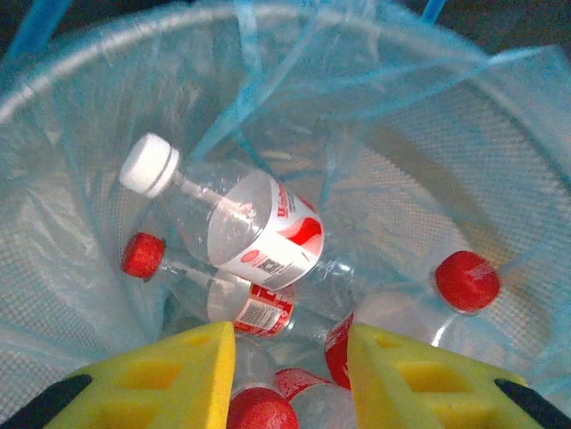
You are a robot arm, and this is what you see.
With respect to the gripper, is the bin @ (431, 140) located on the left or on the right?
right
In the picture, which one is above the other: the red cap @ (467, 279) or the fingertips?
the red cap @ (467, 279)
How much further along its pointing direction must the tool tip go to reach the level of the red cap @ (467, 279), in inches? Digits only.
3.2
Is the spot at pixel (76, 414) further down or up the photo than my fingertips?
down
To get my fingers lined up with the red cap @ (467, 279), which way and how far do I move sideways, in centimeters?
right 9.3
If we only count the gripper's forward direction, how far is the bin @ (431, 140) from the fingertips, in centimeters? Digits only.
13.7
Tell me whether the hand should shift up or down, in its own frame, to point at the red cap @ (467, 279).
down
